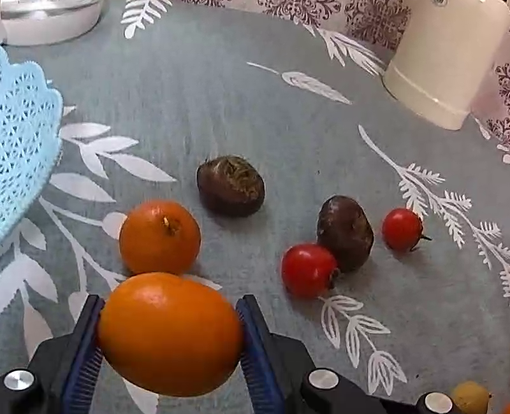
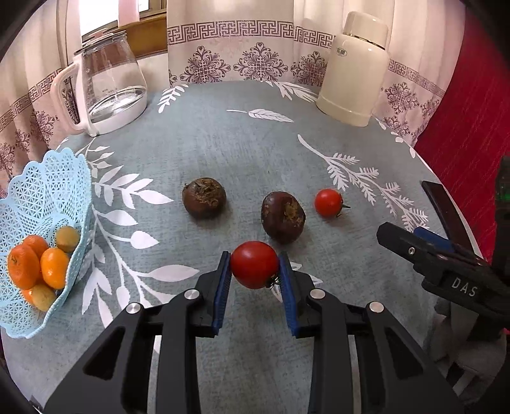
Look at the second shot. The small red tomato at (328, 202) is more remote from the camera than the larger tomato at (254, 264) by 6.9 centimeters.
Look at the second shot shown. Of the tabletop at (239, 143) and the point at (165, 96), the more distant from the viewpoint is the point at (165, 96).
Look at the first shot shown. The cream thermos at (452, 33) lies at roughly 38.3 centimeters from the camera.
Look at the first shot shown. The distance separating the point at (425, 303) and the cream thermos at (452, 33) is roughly 32.2 centimeters.
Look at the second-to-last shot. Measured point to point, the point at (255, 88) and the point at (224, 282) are 21.4 centimeters apart.
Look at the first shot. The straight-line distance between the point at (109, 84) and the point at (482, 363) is 34.9 centimeters.
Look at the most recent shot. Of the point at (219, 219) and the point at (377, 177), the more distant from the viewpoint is the point at (377, 177).
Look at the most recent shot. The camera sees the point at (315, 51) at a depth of 42.4 centimeters.
